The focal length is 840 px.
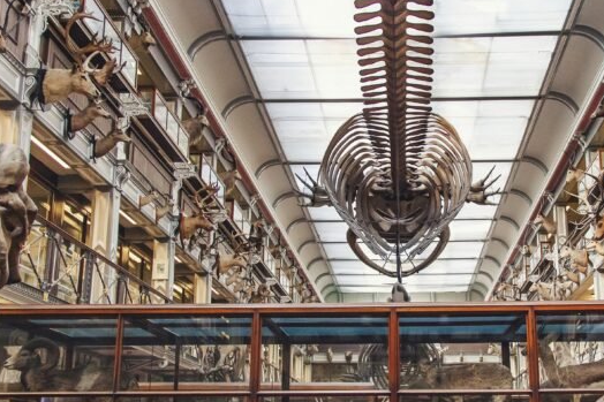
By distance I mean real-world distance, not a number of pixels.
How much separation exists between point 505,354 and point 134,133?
11.7m

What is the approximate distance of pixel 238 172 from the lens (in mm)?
24215

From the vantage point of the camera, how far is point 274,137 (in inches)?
964

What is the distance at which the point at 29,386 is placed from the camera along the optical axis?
20.1 ft

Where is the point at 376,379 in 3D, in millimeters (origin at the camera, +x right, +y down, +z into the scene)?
(519, 1244, 5839)

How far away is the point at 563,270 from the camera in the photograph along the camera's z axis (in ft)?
76.3

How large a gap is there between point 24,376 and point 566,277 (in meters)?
18.4

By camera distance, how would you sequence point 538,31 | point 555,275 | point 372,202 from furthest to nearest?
point 555,275, point 538,31, point 372,202

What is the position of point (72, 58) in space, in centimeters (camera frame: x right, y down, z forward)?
(-341, -214, 1319)

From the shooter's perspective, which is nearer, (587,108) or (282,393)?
(282,393)

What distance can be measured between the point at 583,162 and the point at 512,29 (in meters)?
5.08

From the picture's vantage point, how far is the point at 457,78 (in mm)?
19510

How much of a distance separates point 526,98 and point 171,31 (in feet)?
28.8

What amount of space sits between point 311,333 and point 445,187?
178 inches

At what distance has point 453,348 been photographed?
6.00 m

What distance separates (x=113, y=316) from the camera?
20.2 feet

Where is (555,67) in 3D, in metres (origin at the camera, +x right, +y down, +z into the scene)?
(5.84, -3.10, 19.03)

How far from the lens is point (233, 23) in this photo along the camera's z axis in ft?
59.3

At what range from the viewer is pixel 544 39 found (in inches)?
702

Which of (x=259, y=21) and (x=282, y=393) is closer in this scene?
(x=282, y=393)

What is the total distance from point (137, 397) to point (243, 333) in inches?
33.1

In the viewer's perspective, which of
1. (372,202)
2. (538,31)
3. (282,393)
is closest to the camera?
(282,393)

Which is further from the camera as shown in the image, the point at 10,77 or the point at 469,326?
the point at 10,77
